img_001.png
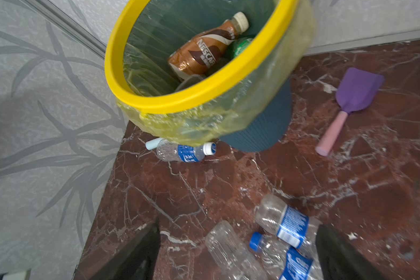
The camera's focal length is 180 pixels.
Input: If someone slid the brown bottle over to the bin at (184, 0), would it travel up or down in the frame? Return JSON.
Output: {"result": "up"}
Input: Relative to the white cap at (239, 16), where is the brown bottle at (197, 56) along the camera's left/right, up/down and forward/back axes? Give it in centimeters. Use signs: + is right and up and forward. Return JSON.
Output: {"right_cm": -7.8, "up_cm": -7.7, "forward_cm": -1.6}
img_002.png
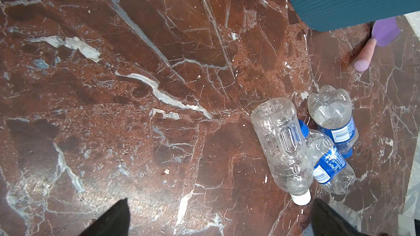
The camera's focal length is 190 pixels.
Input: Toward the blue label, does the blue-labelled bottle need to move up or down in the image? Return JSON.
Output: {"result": "down"}
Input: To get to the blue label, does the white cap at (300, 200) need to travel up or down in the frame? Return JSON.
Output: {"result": "up"}
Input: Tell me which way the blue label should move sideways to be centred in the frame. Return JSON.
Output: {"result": "left"}
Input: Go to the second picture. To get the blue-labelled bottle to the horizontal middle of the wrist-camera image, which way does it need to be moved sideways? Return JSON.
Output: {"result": "left"}
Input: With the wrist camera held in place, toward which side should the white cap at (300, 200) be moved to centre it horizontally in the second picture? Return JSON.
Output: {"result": "left"}
